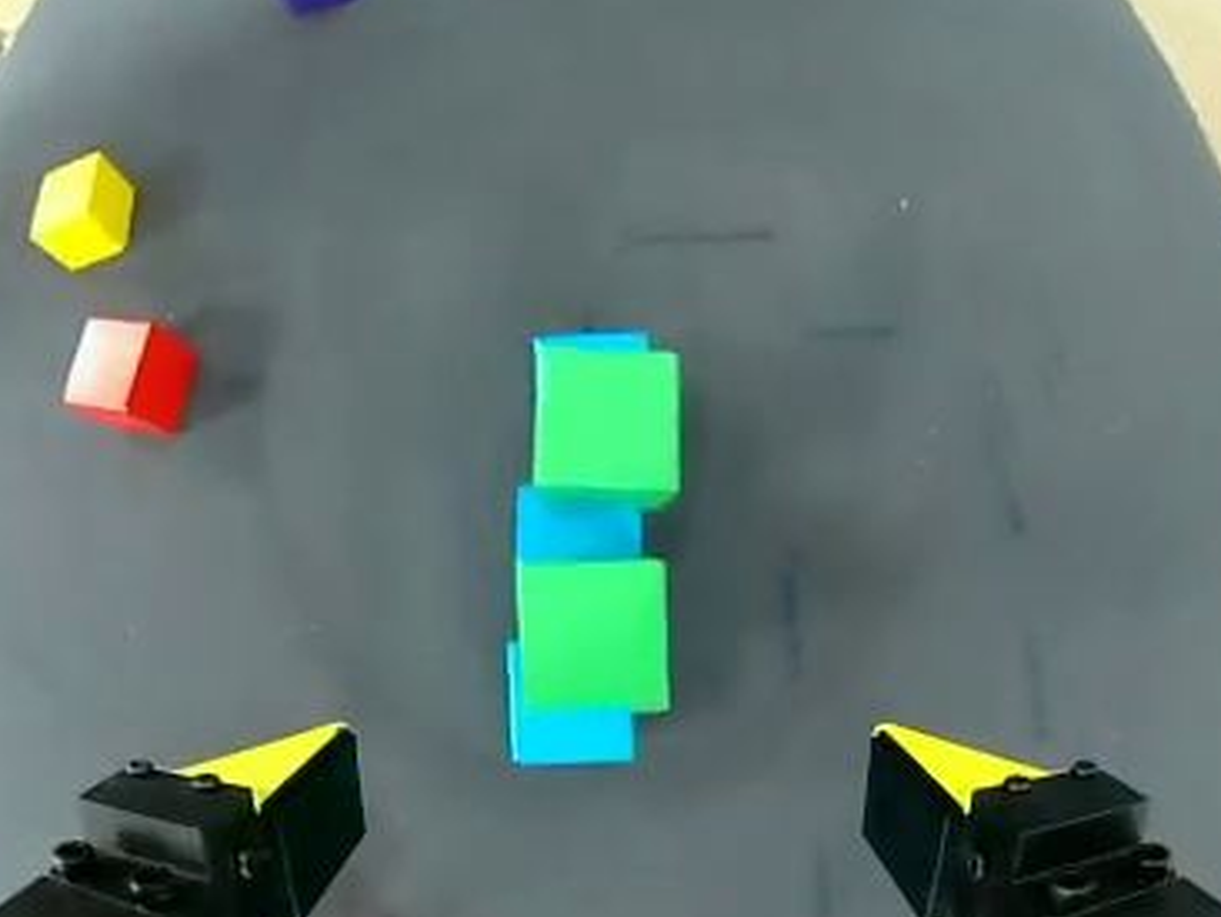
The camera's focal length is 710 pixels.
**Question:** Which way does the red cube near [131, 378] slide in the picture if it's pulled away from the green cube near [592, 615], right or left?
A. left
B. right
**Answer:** A

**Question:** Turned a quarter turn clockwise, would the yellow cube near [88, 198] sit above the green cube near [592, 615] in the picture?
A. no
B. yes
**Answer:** B

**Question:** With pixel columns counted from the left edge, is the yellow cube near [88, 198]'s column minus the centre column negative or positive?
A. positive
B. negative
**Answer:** B

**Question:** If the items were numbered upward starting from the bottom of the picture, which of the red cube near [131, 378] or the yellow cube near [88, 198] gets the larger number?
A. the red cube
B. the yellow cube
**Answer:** B

